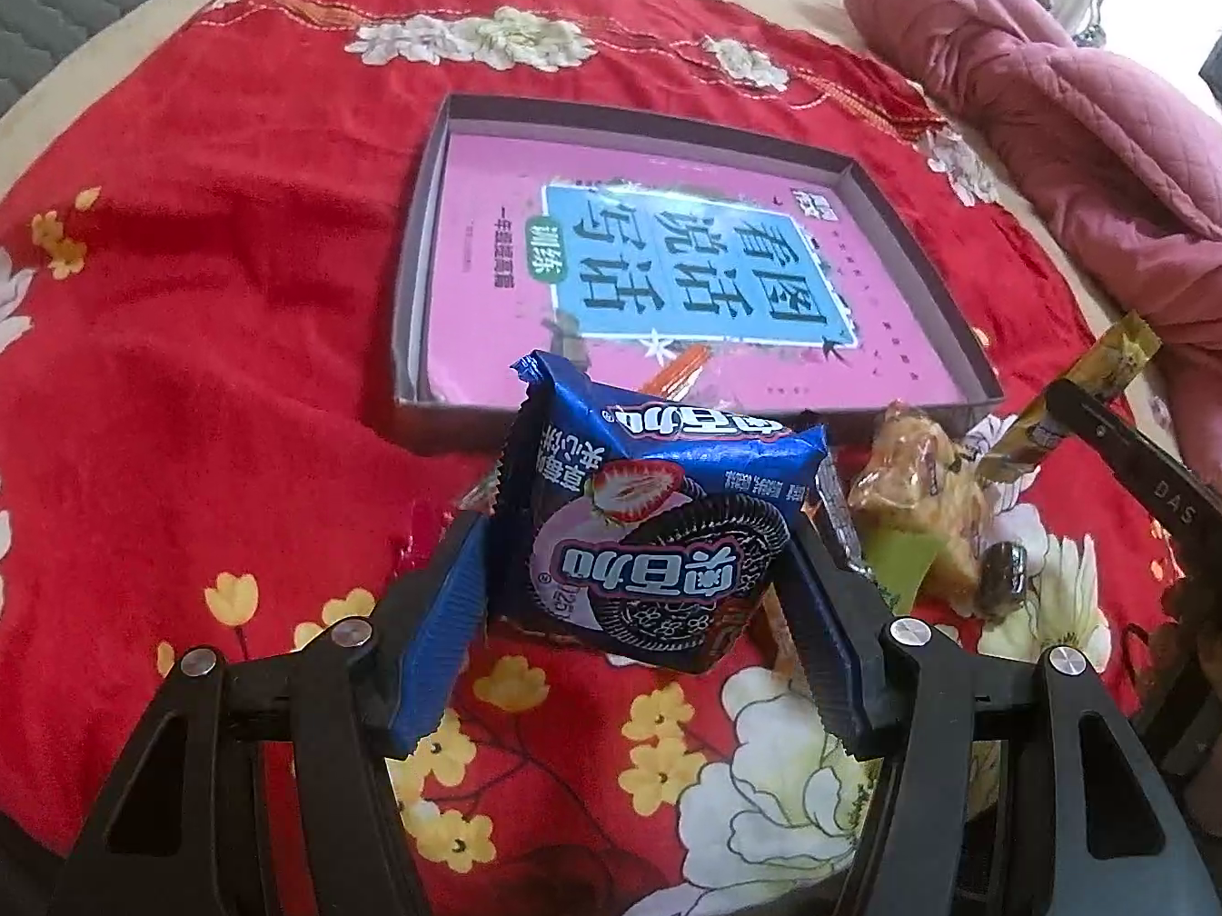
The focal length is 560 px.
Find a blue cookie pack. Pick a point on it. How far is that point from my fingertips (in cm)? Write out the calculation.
Where the fingertips would meet: at (636, 523), depth ≈ 13.1 cm
Blue cookie pack: at (640, 518), depth ≈ 9.6 cm
Forward = object depth - fingertip depth = 9.6 - 13.1 = -3.5 cm
Right of the fingertips ≈ 0.1 cm
Down from the fingertips ≈ -1.0 cm
Straight-line distance = sqrt(forward^2 + right^2 + down^2) = sqrt((-3.5)^2 + 0.1^2 + (-1.0)^2) = 3.6 cm
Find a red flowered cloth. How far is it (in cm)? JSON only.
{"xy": [161, 461], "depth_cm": 14.7}
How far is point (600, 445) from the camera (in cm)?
9.4
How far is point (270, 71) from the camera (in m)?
0.302
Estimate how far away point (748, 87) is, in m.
0.460
